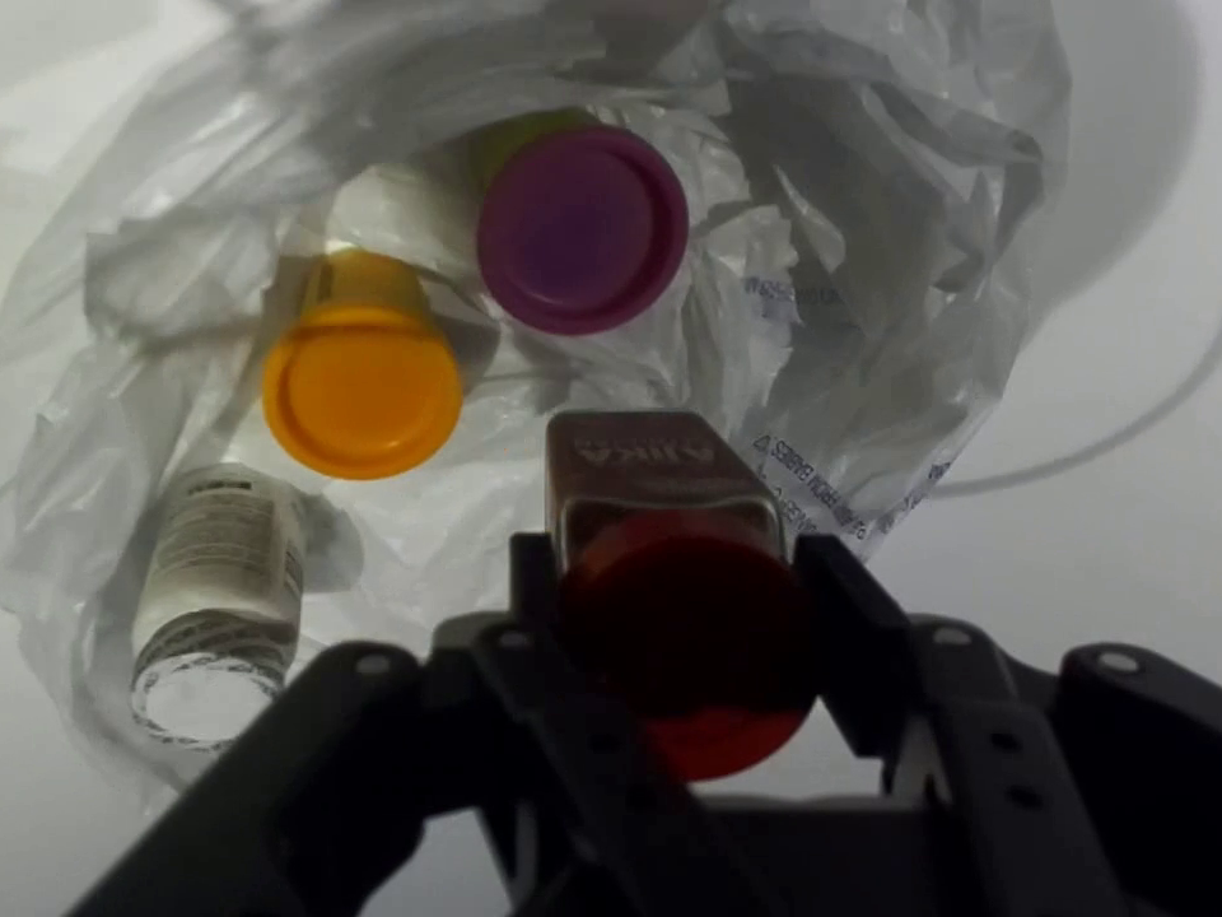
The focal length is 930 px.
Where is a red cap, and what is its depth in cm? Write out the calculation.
Position in the image: (688, 632)
Edge pixels: (607, 528), (791, 736)
Size in pixels = √((791 - 607)² + (736 - 528)²) = 278 px
Physical size ≈ 4.4 cm
Depth = focal length × physical size / size in pixels = 930 × 4.4 / 278 = 14.7 cm
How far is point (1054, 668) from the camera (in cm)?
43.1
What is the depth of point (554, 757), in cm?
9.3
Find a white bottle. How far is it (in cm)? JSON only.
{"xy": [218, 609], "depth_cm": 25.5}
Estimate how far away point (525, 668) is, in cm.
11.9
